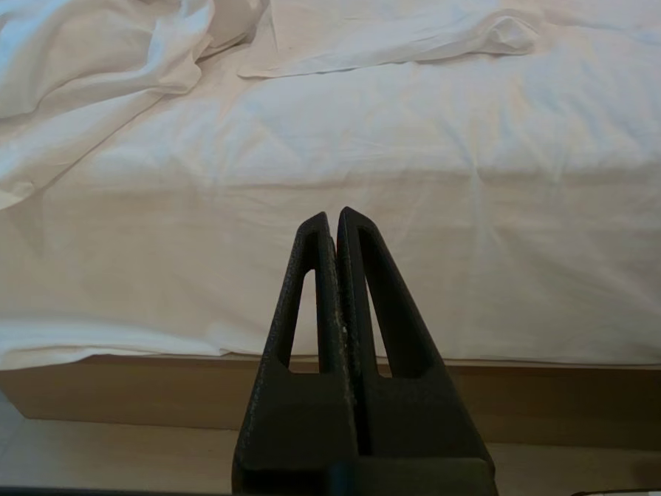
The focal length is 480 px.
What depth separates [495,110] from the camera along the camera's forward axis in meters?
0.468

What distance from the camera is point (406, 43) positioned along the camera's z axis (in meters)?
0.547

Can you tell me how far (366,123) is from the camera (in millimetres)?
470

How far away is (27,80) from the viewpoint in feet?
1.575

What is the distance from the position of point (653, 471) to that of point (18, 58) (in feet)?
3.316

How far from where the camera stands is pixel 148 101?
0.503m

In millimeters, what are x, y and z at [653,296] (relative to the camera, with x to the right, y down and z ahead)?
(298, 45, 472)

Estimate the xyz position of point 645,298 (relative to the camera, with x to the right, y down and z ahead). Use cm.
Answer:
(29.2, 4.7, 47.3)

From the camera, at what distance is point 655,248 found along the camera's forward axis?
0.448 m

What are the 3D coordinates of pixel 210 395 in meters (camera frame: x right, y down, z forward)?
(-0.198, 0.240, 0.772)

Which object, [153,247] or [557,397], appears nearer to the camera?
[153,247]

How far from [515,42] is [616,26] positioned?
0.165 m

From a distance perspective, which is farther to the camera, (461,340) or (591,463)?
(591,463)

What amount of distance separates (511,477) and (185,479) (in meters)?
0.516

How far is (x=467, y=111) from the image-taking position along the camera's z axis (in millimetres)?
468

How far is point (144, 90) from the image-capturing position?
1.635 feet

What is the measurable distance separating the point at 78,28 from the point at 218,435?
2.178 feet

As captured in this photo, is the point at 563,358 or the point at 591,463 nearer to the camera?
the point at 563,358

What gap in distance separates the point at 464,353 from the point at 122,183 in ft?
1.321

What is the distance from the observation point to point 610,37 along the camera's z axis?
22.53 inches

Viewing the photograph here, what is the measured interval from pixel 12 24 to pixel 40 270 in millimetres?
275
